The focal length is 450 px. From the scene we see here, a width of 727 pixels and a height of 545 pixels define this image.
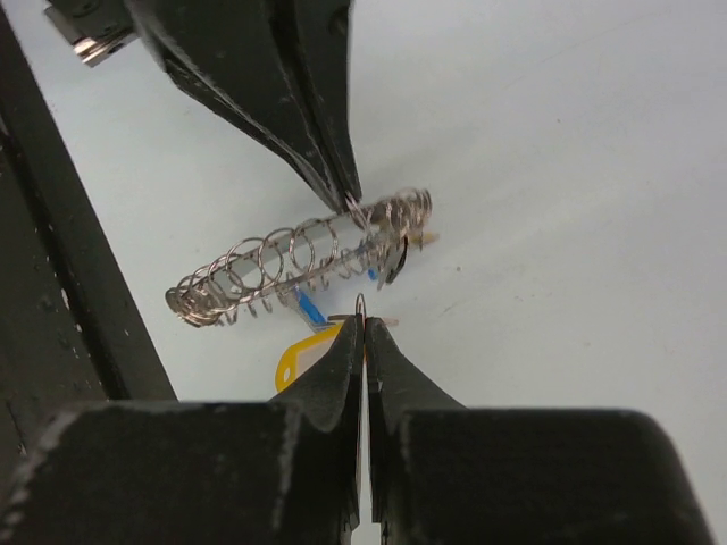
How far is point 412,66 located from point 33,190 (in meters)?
0.337

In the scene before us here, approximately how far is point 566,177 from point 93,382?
1.426ft

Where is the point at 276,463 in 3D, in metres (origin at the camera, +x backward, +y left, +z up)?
(-0.032, 0.007, -0.014)

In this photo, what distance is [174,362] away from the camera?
33.5cm

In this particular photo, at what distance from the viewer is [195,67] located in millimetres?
101

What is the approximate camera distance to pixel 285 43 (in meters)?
0.120

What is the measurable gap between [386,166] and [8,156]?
0.983 ft

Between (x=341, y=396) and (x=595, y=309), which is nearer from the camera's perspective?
(x=341, y=396)

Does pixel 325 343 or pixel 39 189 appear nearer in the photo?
pixel 325 343

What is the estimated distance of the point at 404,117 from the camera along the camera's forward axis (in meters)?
0.401

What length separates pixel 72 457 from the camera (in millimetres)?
32

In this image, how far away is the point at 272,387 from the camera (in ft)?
1.125

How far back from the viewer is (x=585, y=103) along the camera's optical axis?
1.431ft

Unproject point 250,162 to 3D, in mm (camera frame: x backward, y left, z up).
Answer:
(-370, 99, 94)

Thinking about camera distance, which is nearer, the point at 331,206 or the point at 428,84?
the point at 331,206

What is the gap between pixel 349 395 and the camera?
8.4cm

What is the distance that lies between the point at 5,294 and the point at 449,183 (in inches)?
14.14

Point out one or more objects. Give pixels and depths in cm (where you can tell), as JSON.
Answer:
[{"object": "blue-capped key", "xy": [308, 304], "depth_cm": 35.2}, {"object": "keyring", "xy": [285, 267]}]
